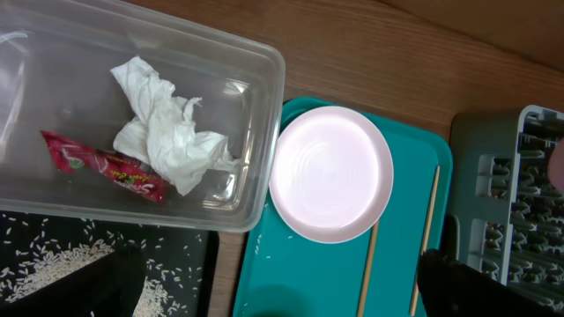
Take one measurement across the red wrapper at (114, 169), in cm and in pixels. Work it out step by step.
True size ≈ 12.9 cm
Edges: (48, 148), (164, 186)
Size in the image = √((164 - 48)² + (186 - 148)²) = 122 px
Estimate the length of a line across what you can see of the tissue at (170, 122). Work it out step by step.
True size ≈ 8.7 cm
Edges: (144, 162), (186, 100)
Size in the image = √((186 - 144)² + (162 - 100)²) = 75 px
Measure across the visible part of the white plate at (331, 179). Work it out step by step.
True size ≈ 18.7 cm
Edges: (319, 242), (346, 108)
Size in the image = √((346 - 319)² + (242 - 108)²) = 137 px
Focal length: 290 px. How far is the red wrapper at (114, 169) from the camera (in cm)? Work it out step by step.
Depth = focal length × true size / size in the image = 290 × 12.9 / 122 = 30.7 cm
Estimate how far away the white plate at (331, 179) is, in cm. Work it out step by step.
Depth = focal length × true size / size in the image = 290 × 18.7 / 137 = 39.6 cm
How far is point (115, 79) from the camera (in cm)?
33.3
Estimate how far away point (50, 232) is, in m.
0.315
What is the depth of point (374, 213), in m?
0.416
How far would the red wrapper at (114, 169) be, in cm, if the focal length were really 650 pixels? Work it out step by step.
Depth = focal length × true size / size in the image = 650 × 12.9 / 122 = 68.7 cm
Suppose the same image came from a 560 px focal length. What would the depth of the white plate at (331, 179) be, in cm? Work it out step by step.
Depth = focal length × true size / size in the image = 560 × 18.7 / 137 = 76.4 cm
